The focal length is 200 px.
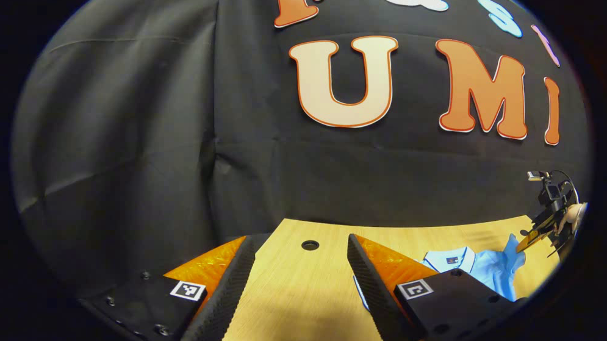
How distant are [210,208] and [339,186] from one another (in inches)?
17.49

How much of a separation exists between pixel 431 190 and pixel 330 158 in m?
0.349

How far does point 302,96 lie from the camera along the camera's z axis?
0.574 meters

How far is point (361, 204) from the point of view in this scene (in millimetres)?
624

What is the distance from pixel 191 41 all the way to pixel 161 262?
0.855 m

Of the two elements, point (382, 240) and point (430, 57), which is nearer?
point (430, 57)

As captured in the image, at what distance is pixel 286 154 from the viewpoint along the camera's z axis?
0.668 metres

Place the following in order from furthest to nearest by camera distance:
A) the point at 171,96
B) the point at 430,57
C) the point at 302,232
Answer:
the point at 302,232
the point at 171,96
the point at 430,57

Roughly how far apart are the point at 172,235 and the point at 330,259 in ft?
1.616

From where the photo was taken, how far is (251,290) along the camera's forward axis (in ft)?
1.266

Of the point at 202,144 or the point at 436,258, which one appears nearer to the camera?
the point at 436,258

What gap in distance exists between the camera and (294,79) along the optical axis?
57.0 centimetres

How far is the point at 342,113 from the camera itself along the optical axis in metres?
0.545

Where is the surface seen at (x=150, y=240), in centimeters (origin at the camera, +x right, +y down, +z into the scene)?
(-47.5, 25.8, 43.2)

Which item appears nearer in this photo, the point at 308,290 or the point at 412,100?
the point at 308,290

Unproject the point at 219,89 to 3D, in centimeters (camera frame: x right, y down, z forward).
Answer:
(-28.2, -30.8, 56.2)

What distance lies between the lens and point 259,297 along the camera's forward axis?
362 millimetres

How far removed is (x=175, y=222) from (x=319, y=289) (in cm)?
47.1

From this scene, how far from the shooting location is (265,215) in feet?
2.403

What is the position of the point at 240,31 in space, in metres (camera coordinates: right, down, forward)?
(-0.234, -0.586, 0.523)

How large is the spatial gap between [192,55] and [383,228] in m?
0.938

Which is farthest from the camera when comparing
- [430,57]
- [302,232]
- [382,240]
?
[302,232]

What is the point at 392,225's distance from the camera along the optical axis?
2.010ft
